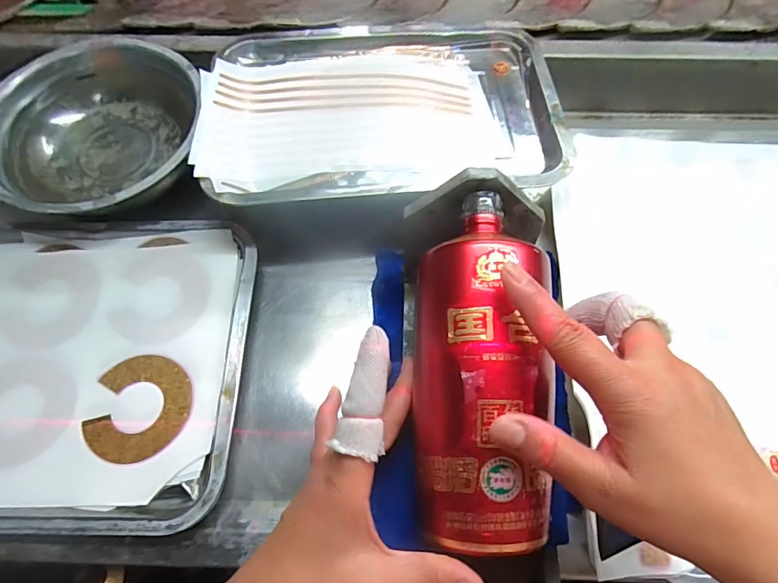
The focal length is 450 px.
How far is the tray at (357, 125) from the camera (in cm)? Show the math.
Edge pixels: (196, 125), (561, 104)
Physical size ≈ 33.4 cm
Apparent size = √((561 - 196)² + (125 - 104)²) = 366 px
Depth = focal length × physical size / apparent size = 450 × 33.4 / 366 = 41.1 cm
